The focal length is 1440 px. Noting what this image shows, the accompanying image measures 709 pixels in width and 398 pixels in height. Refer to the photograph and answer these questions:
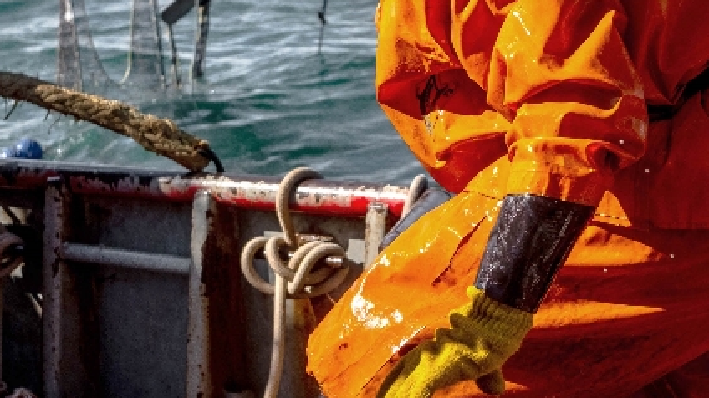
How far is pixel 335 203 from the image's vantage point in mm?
4275

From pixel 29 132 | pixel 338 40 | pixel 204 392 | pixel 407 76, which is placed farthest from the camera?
pixel 338 40

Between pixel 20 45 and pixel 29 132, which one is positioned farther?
pixel 20 45

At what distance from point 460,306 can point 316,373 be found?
1.10 feet

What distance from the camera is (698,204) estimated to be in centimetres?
226

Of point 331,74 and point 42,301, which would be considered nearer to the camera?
point 42,301

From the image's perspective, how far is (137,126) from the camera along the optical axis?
16.3ft

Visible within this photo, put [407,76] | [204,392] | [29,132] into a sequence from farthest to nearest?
[29,132], [204,392], [407,76]

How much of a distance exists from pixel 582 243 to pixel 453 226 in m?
0.23

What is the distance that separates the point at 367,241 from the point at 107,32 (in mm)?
15629

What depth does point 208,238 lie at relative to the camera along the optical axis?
15.2ft

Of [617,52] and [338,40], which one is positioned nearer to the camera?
[617,52]

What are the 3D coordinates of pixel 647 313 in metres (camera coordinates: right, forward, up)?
(0.47, 2.29, -0.18)

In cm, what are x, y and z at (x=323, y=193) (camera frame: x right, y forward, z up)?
(-9, 431, 2)

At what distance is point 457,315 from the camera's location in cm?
205

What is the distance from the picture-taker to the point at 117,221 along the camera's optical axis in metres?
5.04

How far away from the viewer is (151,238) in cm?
496

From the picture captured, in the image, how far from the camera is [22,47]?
1957 cm

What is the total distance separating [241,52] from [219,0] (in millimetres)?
3623

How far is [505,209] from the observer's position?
207 cm

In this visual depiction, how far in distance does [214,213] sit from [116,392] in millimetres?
910

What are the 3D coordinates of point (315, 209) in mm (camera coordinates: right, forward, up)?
(-119, 4327, -33)

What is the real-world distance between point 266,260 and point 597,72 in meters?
2.58
